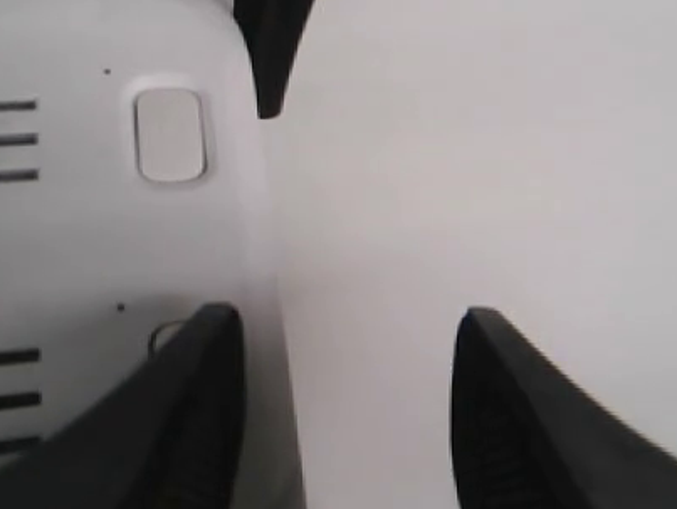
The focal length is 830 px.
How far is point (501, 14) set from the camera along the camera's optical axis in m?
0.198

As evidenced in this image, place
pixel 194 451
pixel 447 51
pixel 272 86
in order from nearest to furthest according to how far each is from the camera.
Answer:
pixel 194 451 < pixel 272 86 < pixel 447 51

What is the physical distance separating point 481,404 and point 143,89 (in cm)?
7.9

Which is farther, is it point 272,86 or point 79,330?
point 272,86

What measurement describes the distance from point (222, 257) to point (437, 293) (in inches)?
2.15

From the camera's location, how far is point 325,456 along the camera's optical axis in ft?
0.528

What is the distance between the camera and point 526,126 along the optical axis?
190 mm

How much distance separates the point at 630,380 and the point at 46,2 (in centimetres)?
13.8

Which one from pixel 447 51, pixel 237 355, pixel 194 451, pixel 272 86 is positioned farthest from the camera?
pixel 447 51

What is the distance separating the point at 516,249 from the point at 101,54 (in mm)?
95

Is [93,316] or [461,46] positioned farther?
[461,46]

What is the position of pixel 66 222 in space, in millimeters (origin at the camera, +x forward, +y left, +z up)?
(134, 44, 5)

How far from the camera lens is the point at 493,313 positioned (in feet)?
0.399

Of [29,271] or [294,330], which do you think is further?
[294,330]

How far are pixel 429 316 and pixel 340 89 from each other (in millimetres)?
54

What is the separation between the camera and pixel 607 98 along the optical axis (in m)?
0.197

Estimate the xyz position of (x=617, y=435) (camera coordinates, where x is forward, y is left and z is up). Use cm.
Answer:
(8.5, -2.8, -1.8)

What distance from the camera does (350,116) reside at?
0.596 feet

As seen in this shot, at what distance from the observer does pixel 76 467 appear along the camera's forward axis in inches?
3.05

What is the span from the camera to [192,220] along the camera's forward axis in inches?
5.46

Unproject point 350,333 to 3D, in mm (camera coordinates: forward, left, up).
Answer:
(168, -2, -16)

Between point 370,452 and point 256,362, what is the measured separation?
39 mm

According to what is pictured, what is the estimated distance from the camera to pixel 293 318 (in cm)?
16.7
